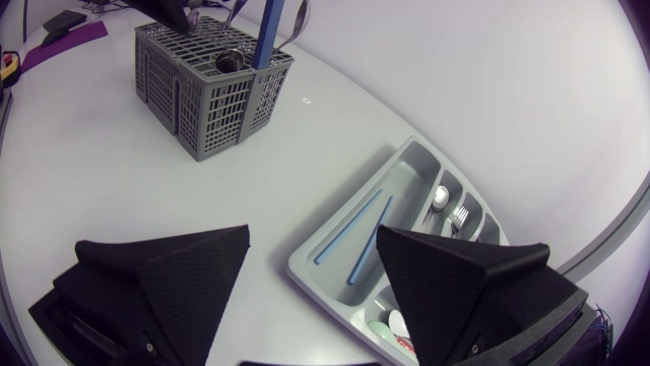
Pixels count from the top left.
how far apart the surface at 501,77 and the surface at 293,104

21.0 inches.

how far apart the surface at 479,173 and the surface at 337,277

22.4 inches.

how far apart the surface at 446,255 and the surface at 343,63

27.8 inches.

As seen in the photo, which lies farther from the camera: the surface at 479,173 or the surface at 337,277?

The surface at 479,173.

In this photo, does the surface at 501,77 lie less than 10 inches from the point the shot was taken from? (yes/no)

No.

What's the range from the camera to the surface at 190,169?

10.0 inches.

